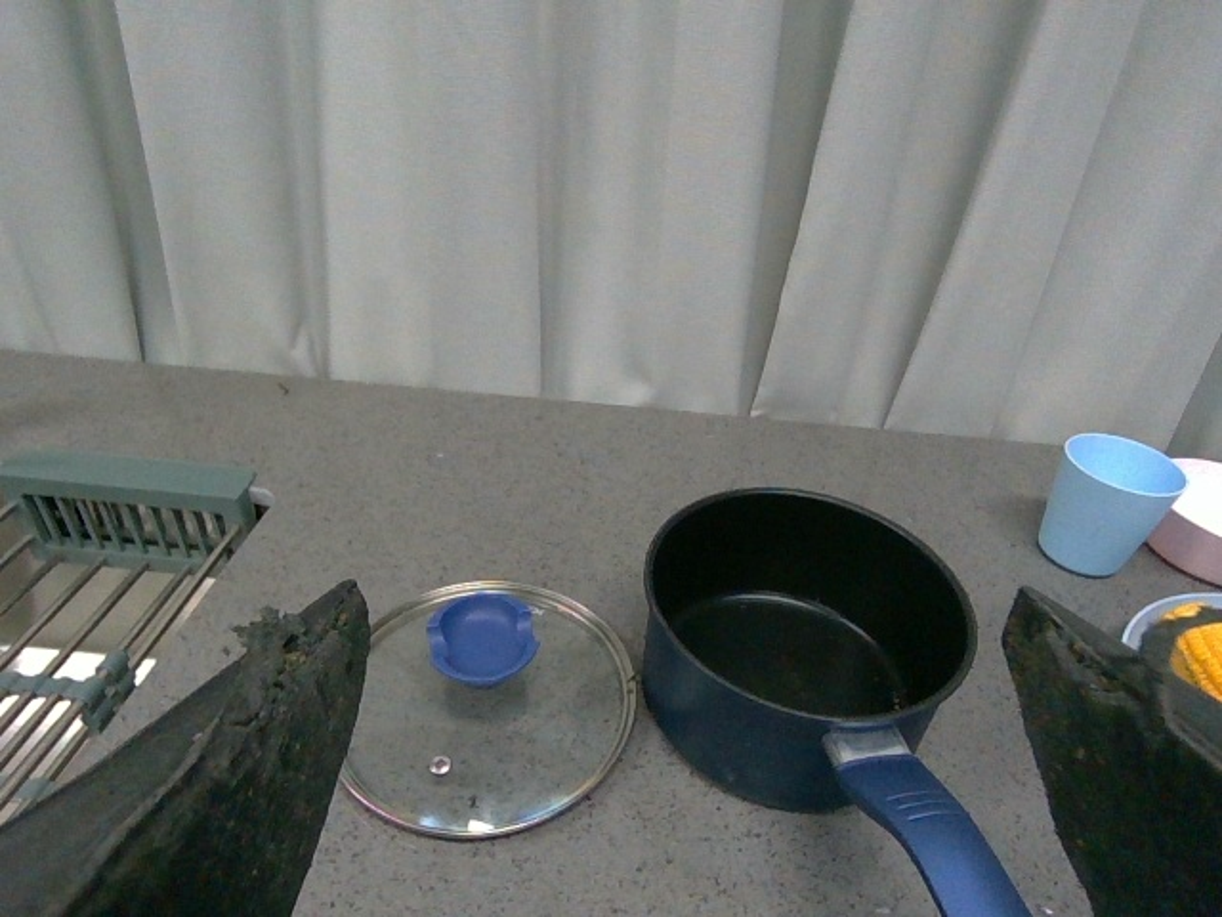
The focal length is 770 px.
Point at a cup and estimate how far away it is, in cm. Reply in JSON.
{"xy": [1117, 486], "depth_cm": 50.5}
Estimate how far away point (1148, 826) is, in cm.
7.5
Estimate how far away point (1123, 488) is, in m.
0.504
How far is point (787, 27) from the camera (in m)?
0.543
